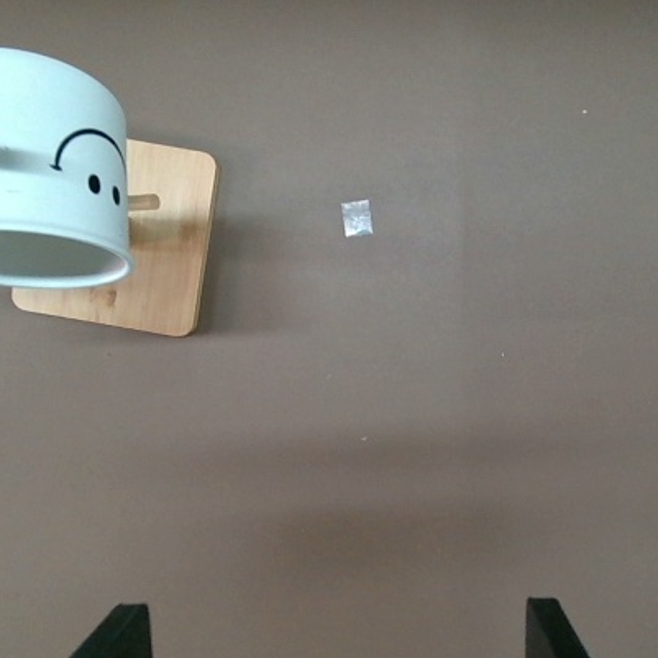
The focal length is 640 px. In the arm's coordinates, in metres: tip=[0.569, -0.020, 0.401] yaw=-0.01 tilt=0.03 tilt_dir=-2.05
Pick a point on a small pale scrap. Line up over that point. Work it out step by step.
Small pale scrap: at (358, 219)
Going straight down, the gripper lands at: (377, 392)
Error right in the picture ≈ -0.014 m
Error up in the picture ≈ 0.154 m
Picture right, in the arm's axes = (cos(yaw), sin(yaw)) = (cos(-0.01), sin(-0.01)) = (1.000, -0.010)
Picture up, in the arm's axes = (-sin(yaw), cos(yaw)) = (0.010, 1.000)
Move = error right * picture right + error up * picture up = -0.014 * (1.000, -0.010) + 0.154 * (0.010, 1.000) = (-0.012, 0.154) m
Target = tip + move = (0.569, -0.020) + (-0.012, 0.154) = (0.557, 0.134) m
Distance to move = sqrt((-0.012)^2 + 0.154^2) = 0.154 m
Already lined up (within 0.02 m)? 0.154 >= 0.02, so no
